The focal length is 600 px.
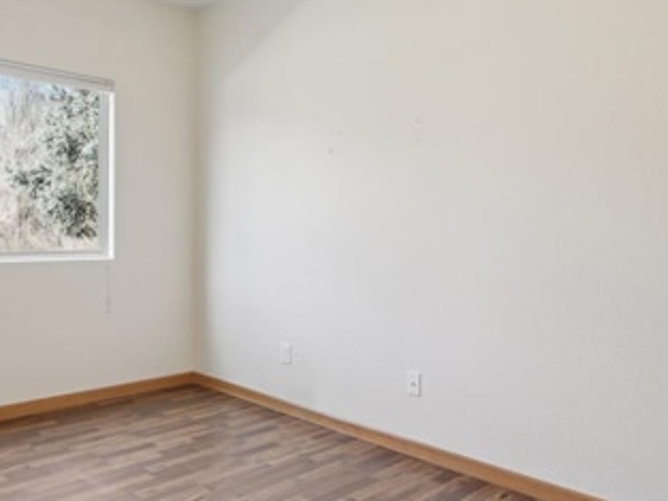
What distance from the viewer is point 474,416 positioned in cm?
285

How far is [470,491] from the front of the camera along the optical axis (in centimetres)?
268

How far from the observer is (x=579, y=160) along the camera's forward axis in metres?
2.54

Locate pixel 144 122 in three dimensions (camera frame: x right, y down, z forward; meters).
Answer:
(-1.30, -0.87, 3.88)

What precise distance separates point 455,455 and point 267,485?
90cm

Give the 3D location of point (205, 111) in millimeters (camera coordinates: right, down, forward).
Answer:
(-920, -982, 4107)

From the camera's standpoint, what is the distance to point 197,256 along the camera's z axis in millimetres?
4207

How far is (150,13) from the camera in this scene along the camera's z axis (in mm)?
3883

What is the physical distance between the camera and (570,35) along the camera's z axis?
8.39 ft

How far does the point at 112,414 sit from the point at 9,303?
0.88m

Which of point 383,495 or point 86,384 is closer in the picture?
point 383,495

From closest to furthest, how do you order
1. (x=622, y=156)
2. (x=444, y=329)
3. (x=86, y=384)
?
(x=622, y=156) → (x=444, y=329) → (x=86, y=384)

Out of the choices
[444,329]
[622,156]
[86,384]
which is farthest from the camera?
[86,384]

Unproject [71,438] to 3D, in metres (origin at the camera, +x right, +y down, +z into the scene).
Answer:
(-1.38, 0.98, 2.98)

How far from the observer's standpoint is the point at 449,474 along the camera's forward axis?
9.35 ft

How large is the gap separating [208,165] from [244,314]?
109cm

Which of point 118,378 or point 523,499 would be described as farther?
point 118,378

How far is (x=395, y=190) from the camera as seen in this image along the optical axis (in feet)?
10.2

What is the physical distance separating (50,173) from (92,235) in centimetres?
48

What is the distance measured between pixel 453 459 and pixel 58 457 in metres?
1.87

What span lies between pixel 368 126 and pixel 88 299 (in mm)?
2016

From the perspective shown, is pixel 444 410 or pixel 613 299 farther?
pixel 444 410

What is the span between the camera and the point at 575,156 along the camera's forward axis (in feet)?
8.39
